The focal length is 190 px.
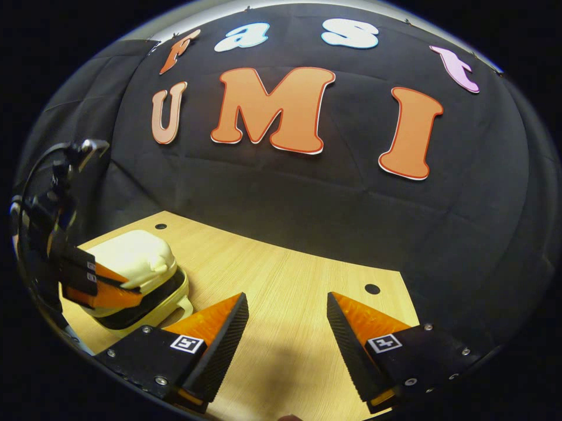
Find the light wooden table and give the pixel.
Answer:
(284, 292)

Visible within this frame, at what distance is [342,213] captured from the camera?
0.523 metres

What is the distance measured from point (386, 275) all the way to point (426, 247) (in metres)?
0.178

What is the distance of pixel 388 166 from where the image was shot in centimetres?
42.2

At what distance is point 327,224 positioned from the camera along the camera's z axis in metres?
0.554

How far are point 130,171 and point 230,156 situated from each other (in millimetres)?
674

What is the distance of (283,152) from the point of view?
1.639 ft

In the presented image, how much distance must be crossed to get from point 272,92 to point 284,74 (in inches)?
3.00

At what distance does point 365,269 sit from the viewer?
564 millimetres

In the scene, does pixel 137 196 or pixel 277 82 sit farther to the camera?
pixel 137 196

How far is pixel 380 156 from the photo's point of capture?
0.420 meters

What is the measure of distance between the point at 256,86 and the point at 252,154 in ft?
0.802

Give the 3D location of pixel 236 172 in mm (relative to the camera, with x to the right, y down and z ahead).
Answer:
(-140, -138, 575)

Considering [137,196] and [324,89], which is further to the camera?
[137,196]

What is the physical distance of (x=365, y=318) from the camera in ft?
0.308

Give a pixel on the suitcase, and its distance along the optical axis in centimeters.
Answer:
(137, 275), 18.7 centimeters

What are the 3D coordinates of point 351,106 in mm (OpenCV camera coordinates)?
(177, -304, 388)

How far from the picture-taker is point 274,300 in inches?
16.26

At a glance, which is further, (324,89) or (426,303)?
(426,303)
